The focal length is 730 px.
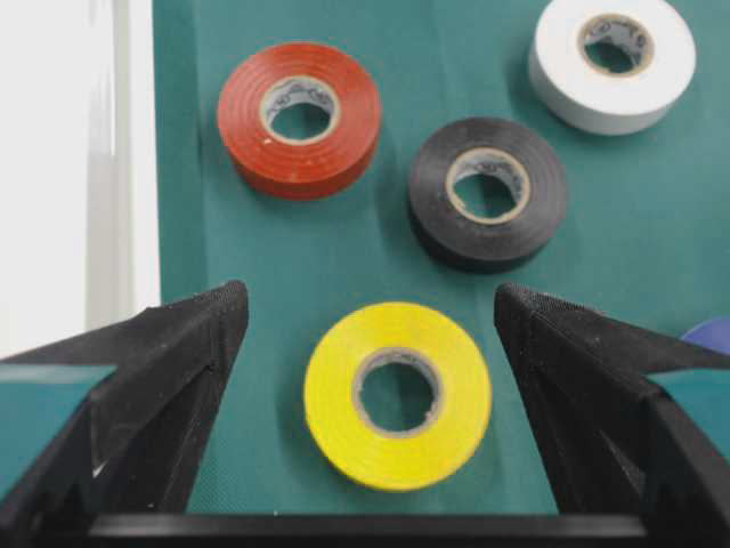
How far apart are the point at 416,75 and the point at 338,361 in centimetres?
15.4

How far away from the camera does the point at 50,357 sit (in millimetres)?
97

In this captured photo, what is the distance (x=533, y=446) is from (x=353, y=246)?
0.378 ft

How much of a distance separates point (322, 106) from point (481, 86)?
0.262 feet

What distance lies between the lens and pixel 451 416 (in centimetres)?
28.3

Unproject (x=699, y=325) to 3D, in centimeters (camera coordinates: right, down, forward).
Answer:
(14.2, 2.3, 29.7)

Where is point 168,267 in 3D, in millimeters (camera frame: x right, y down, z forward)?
(-82, -1, 322)

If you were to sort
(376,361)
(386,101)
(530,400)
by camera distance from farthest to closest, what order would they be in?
(386,101), (376,361), (530,400)

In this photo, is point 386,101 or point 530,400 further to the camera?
point 386,101

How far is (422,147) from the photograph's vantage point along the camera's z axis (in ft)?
1.066

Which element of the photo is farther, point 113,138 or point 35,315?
point 113,138

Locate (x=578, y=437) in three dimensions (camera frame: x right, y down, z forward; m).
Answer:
(0.039, 0.029, 0.126)

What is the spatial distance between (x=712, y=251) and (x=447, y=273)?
12.2cm

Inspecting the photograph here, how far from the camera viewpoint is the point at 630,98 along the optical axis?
33.4cm

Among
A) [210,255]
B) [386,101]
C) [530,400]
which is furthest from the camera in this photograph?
[386,101]

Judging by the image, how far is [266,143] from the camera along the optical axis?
1.063 ft

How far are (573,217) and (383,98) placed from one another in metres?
0.107

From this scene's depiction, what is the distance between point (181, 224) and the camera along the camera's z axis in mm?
329

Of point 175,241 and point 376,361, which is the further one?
point 175,241

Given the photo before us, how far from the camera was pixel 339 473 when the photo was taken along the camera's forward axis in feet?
0.960

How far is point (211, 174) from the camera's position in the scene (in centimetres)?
33.9

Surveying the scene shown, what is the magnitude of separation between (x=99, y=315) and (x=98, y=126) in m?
0.095

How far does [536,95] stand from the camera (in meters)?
0.356
